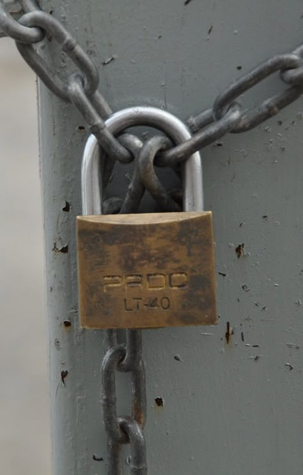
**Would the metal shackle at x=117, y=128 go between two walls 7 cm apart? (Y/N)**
Y

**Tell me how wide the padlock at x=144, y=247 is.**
about 3.9 cm

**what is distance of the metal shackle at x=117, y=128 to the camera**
about 23.5 cm

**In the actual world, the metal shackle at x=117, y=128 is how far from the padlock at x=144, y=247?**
about 3.6 cm

